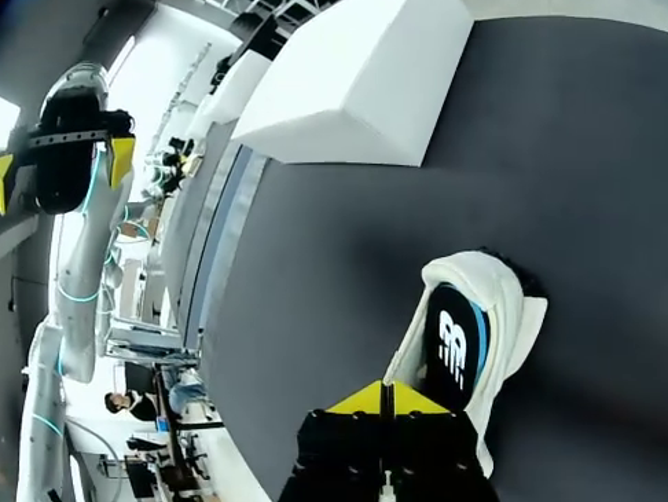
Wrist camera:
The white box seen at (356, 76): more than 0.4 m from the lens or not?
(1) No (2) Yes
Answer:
1
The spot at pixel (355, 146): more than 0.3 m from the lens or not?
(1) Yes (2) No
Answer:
1
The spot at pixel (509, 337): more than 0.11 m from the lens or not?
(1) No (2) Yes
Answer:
2
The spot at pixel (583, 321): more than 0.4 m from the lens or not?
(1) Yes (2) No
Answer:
2
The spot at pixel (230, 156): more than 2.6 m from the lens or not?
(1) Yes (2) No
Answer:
2
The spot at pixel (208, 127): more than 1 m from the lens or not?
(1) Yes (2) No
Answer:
1
